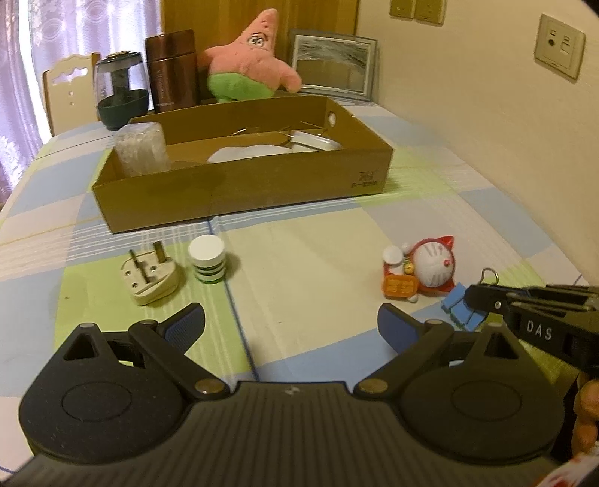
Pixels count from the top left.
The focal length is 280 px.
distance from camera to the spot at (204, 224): 0.29 m
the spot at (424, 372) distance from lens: 0.07 m
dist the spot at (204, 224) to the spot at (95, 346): 0.23 m
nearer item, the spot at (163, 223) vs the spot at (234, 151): The spot at (163, 223)
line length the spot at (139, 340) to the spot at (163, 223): 0.23 m
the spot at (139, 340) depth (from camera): 0.08 m
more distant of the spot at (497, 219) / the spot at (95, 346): The spot at (497, 219)
